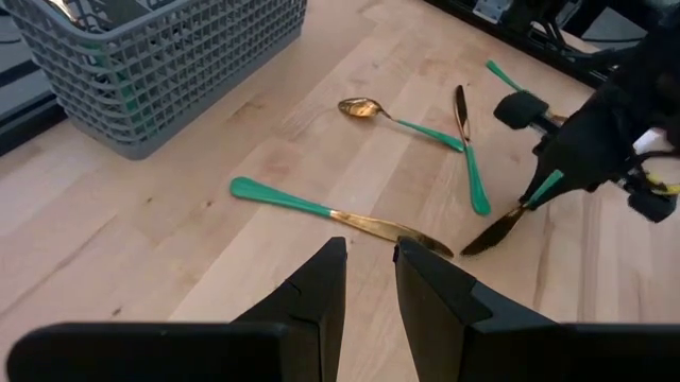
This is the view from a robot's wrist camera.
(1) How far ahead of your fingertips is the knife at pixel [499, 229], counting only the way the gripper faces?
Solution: Approximately 9.5 inches
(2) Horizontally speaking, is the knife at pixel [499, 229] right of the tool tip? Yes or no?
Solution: Yes
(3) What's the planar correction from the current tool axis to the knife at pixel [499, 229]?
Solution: Right by 6.3 inches; down by 4.2 inches
